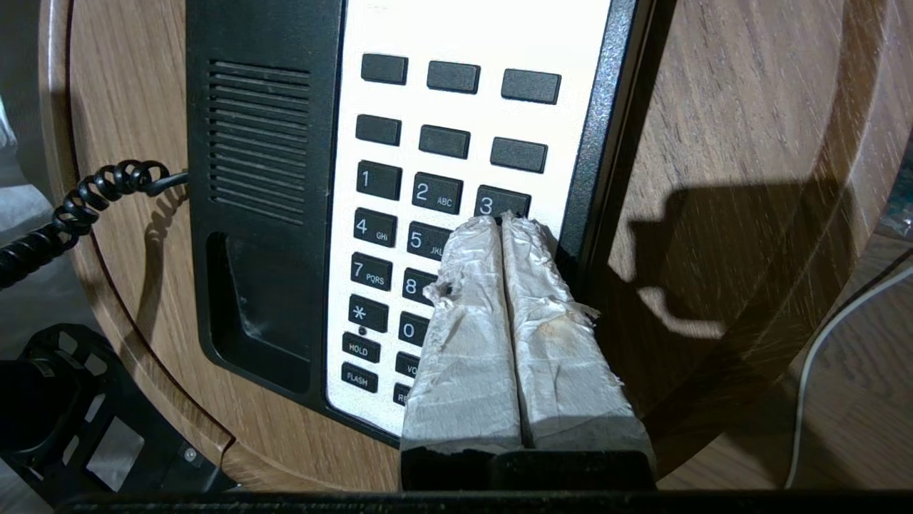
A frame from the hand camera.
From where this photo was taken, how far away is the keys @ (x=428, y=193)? 5.4 inches.
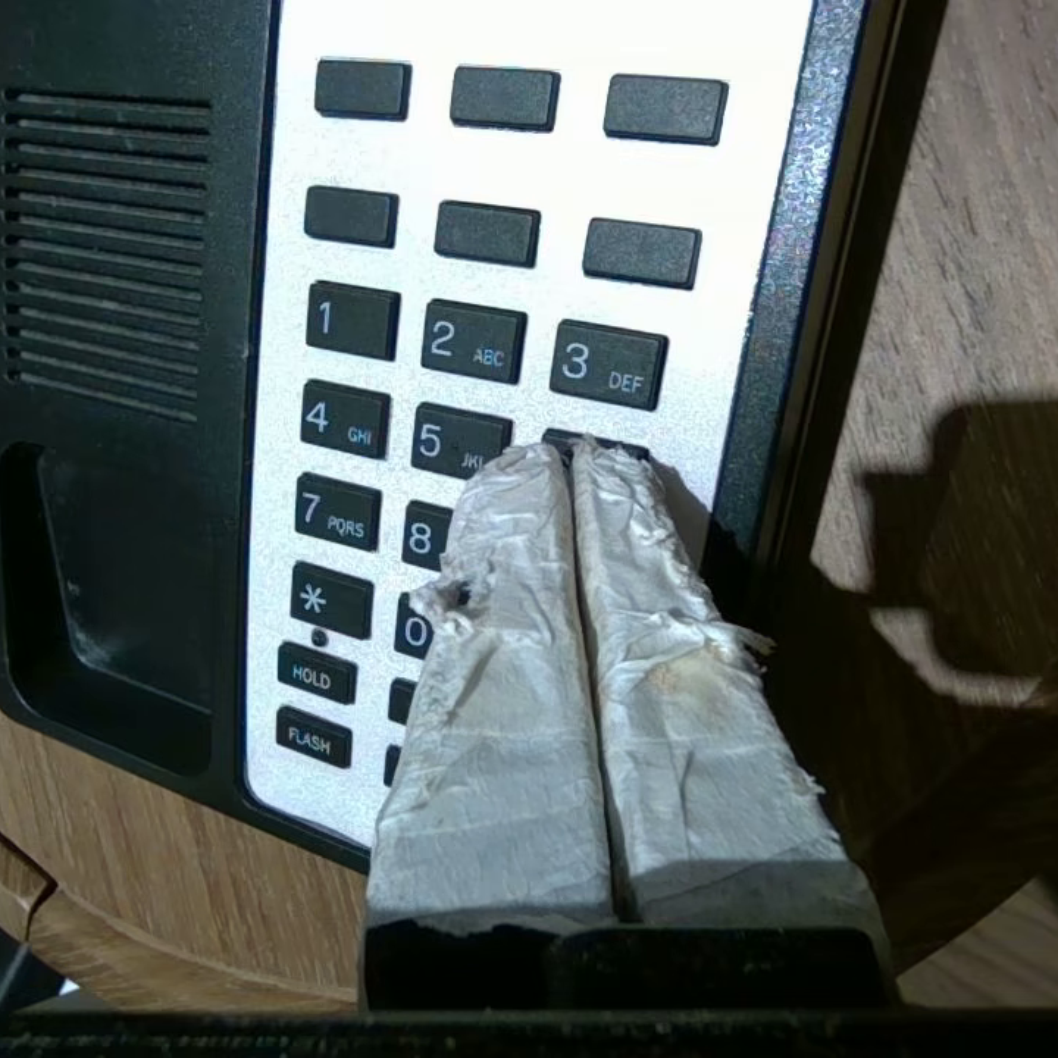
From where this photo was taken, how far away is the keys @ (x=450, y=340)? 5.4 inches.
